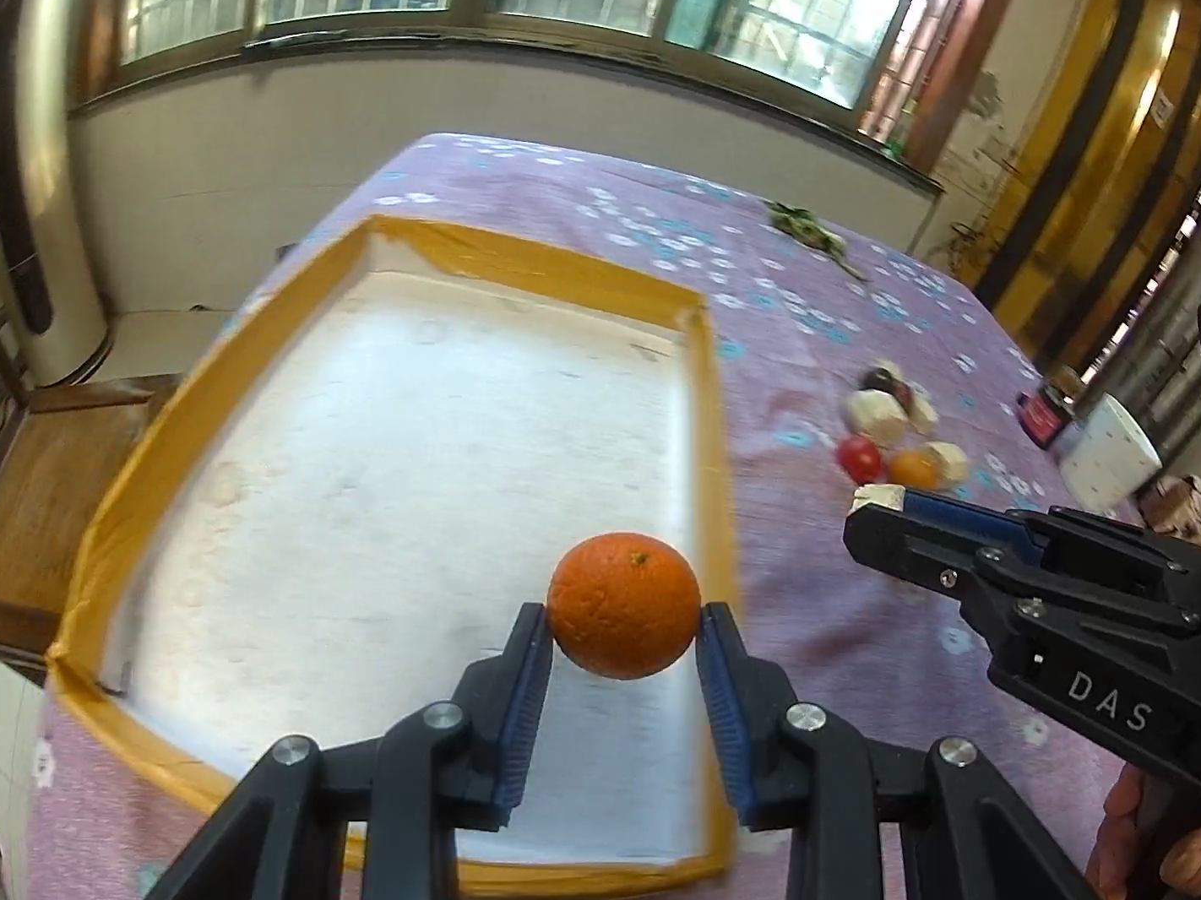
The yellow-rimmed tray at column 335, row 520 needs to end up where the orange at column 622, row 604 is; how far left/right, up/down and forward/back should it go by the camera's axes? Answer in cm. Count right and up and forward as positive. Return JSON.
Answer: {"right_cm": 11.7, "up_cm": -0.9, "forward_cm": -8.6}
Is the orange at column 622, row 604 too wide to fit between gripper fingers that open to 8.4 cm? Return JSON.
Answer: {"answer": false}
